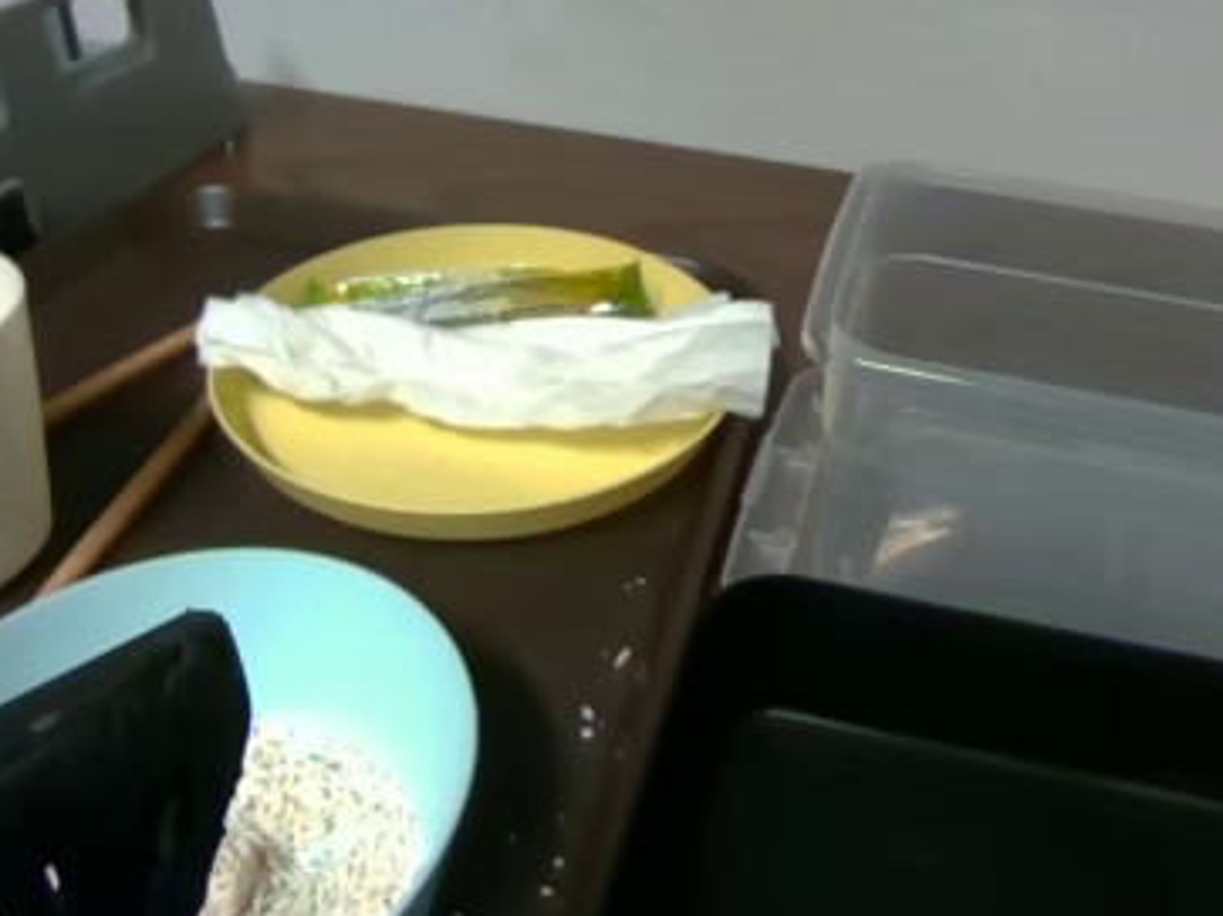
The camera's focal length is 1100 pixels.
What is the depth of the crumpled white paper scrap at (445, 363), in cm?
36.9
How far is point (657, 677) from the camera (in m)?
0.300
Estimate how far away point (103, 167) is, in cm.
49.0
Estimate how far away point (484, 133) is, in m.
0.611
